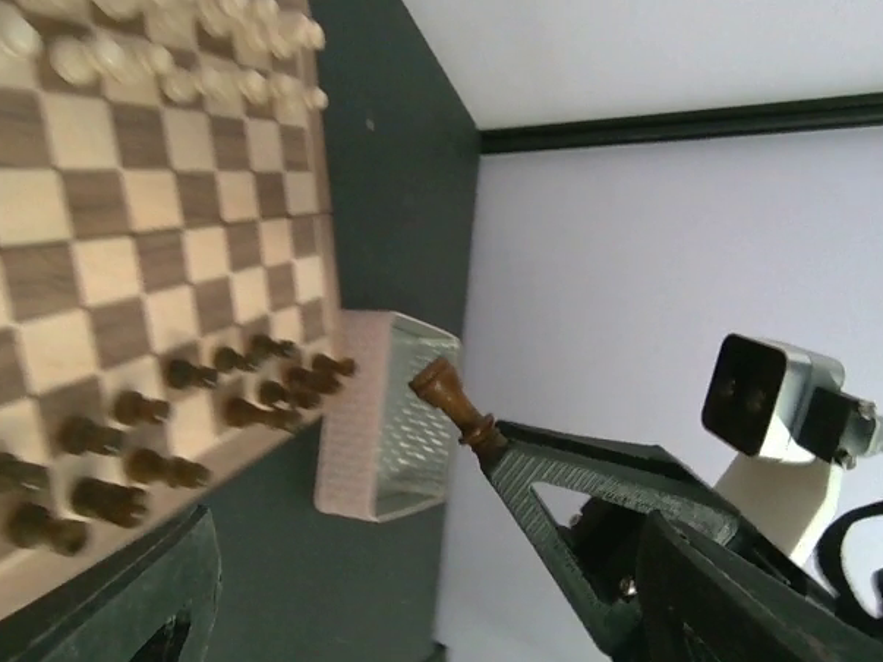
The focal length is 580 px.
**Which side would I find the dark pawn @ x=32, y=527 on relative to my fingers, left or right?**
left

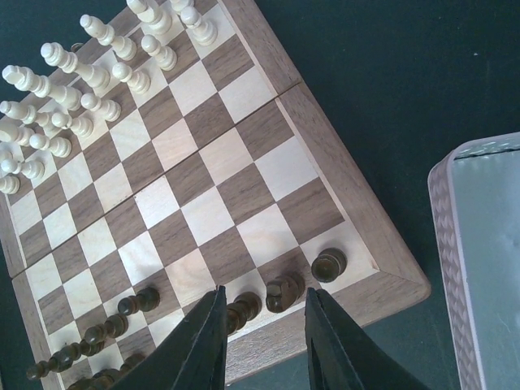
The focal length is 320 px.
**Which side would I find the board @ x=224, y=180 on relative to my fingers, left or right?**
left

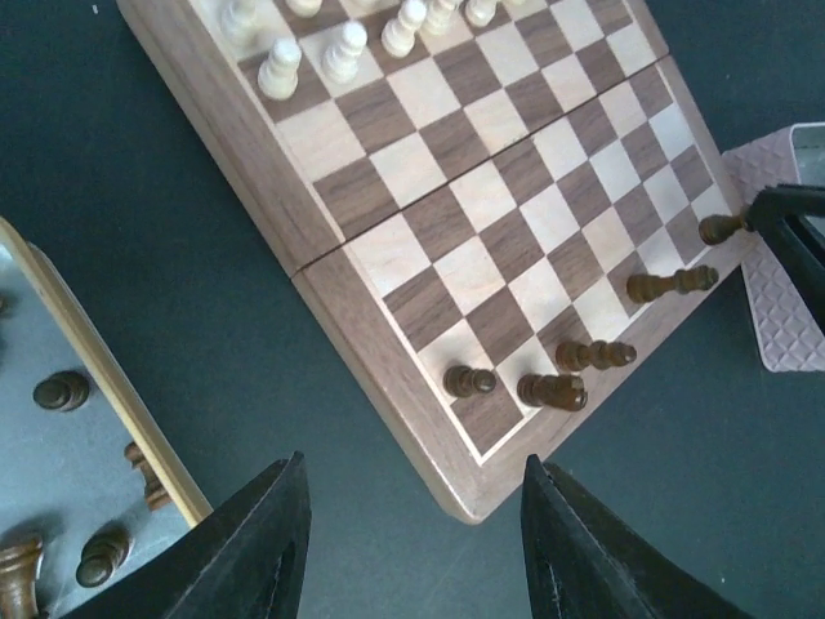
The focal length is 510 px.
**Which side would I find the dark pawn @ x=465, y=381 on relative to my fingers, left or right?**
right

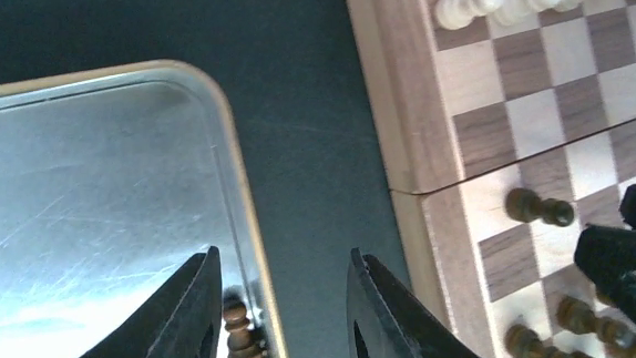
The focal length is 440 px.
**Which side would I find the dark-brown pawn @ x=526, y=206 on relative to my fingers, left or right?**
right

